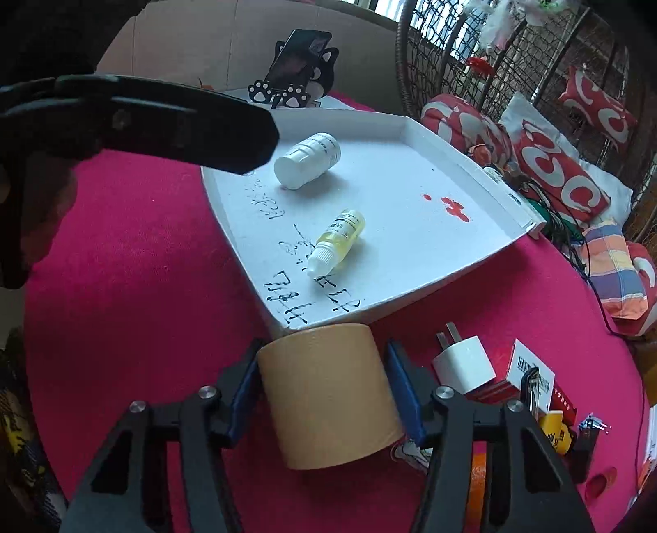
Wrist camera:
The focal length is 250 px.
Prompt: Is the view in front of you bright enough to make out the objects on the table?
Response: Yes, the table is lit well enough to make out the objects, though the edges of the view are darker.

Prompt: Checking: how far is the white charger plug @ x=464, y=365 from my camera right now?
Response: 115 mm

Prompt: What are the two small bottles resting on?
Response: They are lying on a white surface with handwriting on it, which sits on the table.

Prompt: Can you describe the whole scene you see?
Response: I see a round table with a bright pink covering, holding a white board or box lid with two small bottles, a roll of tan tape, a white plug and some small clutter. Behind it is a woven chair with red and white patterned cushions, and a phone sits on a stand at the far side of the table. Dark gripper parts reach in from the edges of my view.

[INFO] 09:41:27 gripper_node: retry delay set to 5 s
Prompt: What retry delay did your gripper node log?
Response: 5 s

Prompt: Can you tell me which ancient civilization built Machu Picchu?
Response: The Inca civilization built Machu Picchu in the 15th century.

